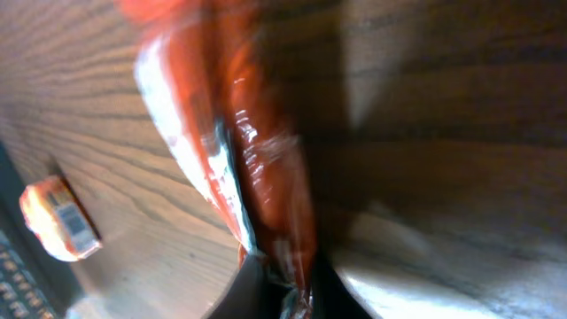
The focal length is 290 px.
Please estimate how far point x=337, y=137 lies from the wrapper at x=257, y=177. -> 24 mm
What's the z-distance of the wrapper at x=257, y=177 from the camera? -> 80 mm
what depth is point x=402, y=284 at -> 81 mm
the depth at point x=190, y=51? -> 81 mm
